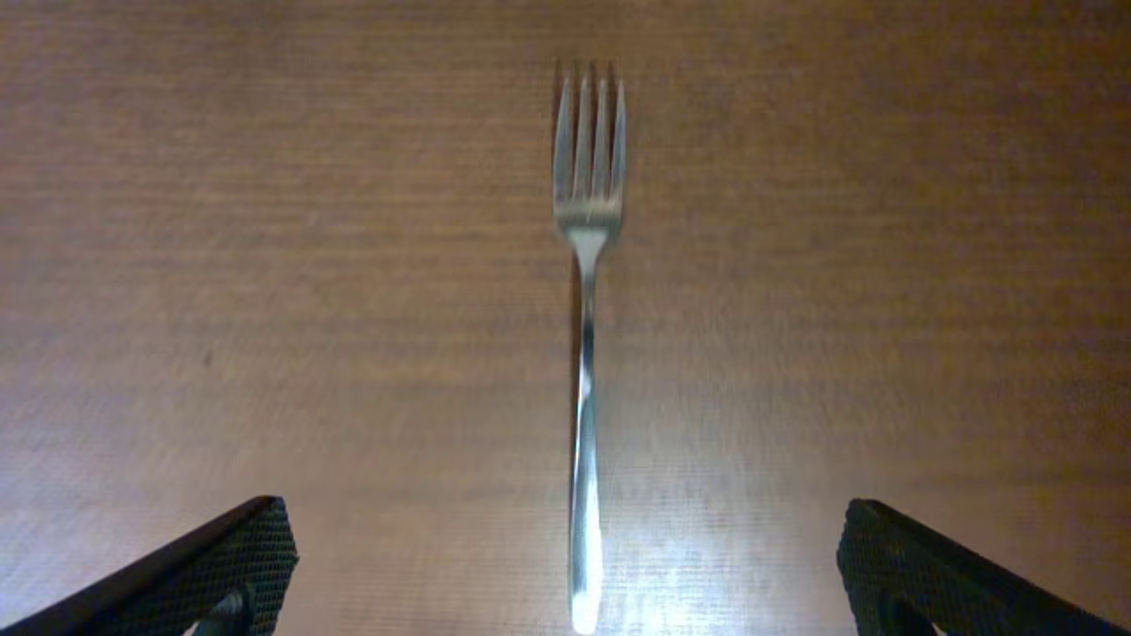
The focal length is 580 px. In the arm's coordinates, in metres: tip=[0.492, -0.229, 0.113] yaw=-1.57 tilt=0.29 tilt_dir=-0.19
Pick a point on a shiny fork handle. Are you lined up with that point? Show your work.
Shiny fork handle: pixel (587, 567)
Spot straight below the gripper: (543, 365)
Gap right in the picture ≈ 0.017 m
Gap up in the picture ≈ -0.083 m
Picture right, in the arm's axes = (cos(yaw), sin(yaw)) = (cos(-1.57), sin(-1.57)) = (0.001, -1.000)
Picture up, in the arm's axes = (-sin(yaw), cos(yaw)) = (1.000, 0.001)
Move = gap right · picture right + gap up · picture up = 0.017 · (0.001, -1.000) + (-0.083) · (1.000, 0.001) = (-0.083, -0.017) m
New position = tip + move = (0.492, -0.229) + (-0.083, -0.017) = (0.409, -0.246) m
Distance to move = √((-0.083)² + (-0.017)²) = 0.085 m
Lined up (within 0.02 m)? 0.085 ≥ 0.02, so no
